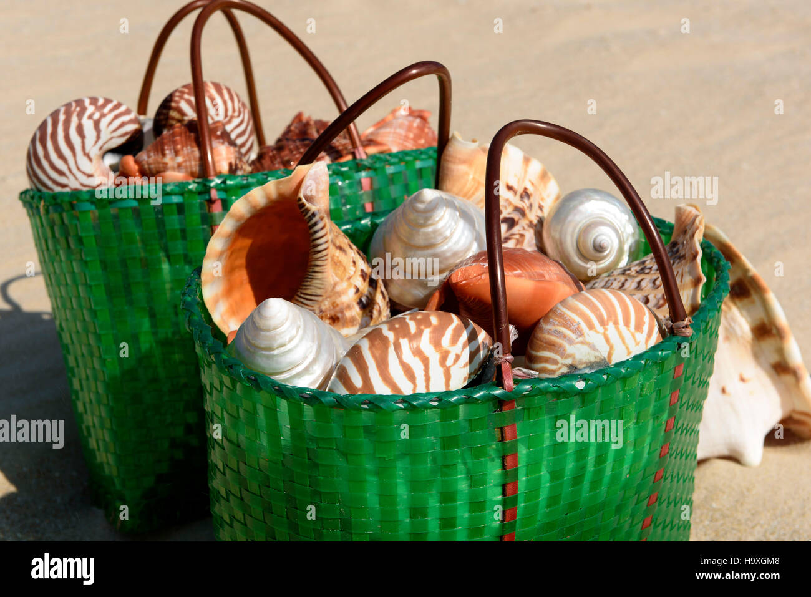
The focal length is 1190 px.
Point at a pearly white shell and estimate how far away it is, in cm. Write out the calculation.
Location: (289, 344)
Edges: (239, 327), (339, 360)
Apparent span = sqrt((339 - 239)^2 + (360 - 327)^2) = 105 px
Real span ≈ 7.4 cm
Depth = focal length * real span / apparent span = 1190 * 7.4 / 105 = 83.9 cm
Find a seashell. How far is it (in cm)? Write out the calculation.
Location: (289, 258)
Edges: (216, 232), (384, 291)
Apparent span = sqrt((384 - 216)^2 + (291 - 232)^2) = 178 px
Real span ≈ 14.7 cm
Depth = focal length * real span / apparent span = 1190 * 14.7 / 178 = 98.3 cm
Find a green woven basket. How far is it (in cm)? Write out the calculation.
Location: (458, 445)
Edges: (211, 458), (697, 437)
Apparent span = sqrt((697 - 211)^2 + (458 - 437)^2) = 486 px
Real span ≈ 33.7 cm
Depth = focal length * real span / apparent span = 1190 * 33.7 / 486 = 82.5 cm
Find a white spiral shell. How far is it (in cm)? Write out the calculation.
Location: (413, 356)
Edges: (334, 374), (491, 340)
Apparent span = sqrt((491 - 334)^2 + (374 - 340)^2) = 161 px
Real span ≈ 11.5 cm
Depth = focal length * real span / apparent span = 1190 * 11.5 / 161 = 85.0 cm
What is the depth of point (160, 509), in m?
1.22
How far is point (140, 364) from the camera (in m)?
1.15
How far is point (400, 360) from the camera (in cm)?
84.3
